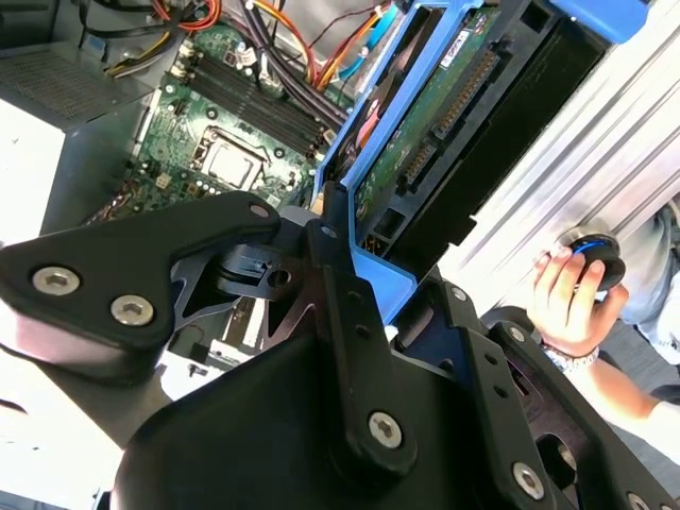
[INFO] distance camera to the point at [170, 292]: 7.5 centimetres
[INFO] the point at [549, 380]–the point at [653, 37] distance: 42.7 centimetres
[INFO] real distance the point at [49, 327] to the point at [157, 340]: 1.5 centimetres
[INFO] depth to the point at [496, 274]: 51.9 centimetres
[INFO] distance from the point at [170, 292] to the point at [496, 274]: 49.8 centimetres
[INFO] the point at [549, 380] range from camera: 10.6 centimetres
